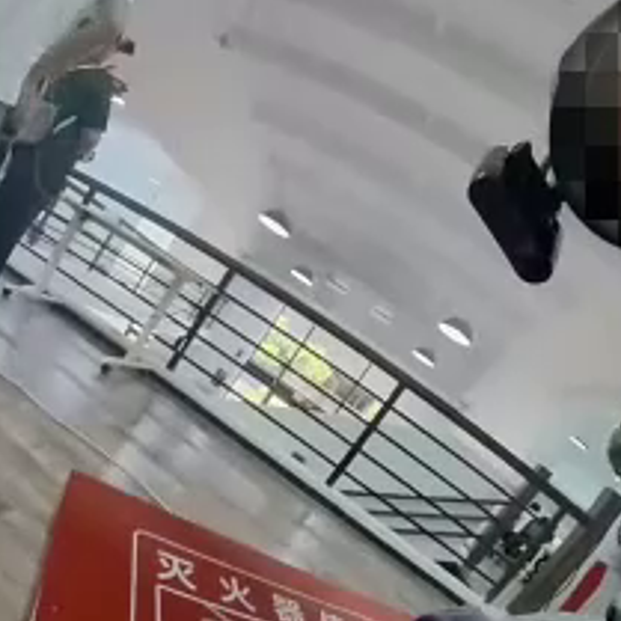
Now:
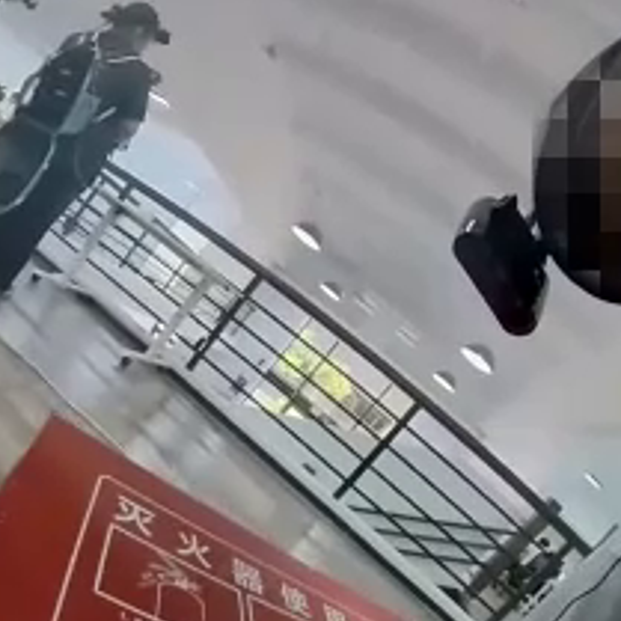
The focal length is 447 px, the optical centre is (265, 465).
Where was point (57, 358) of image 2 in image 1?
[36, 371]
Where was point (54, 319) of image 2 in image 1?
[29, 332]
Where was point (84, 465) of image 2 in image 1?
[117, 521]
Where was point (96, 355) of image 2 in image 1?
[75, 364]
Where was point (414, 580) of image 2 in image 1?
[412, 559]
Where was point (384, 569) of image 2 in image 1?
[384, 551]
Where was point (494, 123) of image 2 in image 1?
[453, 95]
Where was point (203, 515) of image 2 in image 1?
[236, 553]
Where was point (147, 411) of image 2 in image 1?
[131, 417]
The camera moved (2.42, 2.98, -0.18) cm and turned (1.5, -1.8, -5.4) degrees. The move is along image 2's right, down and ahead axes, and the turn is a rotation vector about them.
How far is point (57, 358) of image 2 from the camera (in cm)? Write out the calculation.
In image 1: (36, 371)
Lens distortion: too large to triangulate
Depth by eye ≈ 197.0 cm
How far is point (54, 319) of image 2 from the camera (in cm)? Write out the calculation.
In image 1: (29, 332)
Lens distortion: too large to triangulate
Depth by eye ≈ 237.5 cm
